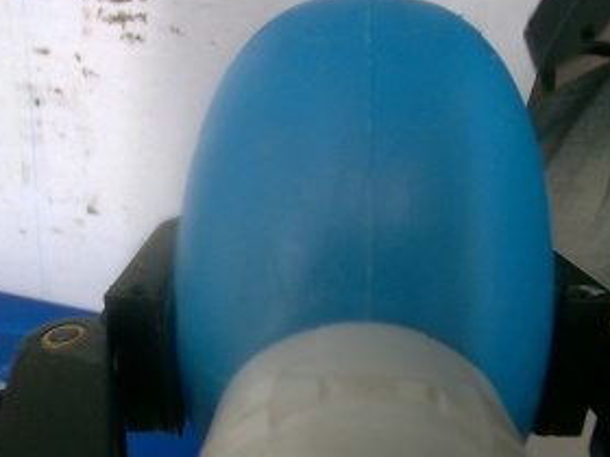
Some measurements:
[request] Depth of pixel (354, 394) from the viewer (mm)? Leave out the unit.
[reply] 53
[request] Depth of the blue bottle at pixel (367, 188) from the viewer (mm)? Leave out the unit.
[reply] 69
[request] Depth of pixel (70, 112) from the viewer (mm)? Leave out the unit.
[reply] 295
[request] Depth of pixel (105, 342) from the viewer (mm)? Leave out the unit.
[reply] 70
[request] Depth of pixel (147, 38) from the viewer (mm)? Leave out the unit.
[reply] 275
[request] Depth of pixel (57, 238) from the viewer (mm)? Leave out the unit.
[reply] 328
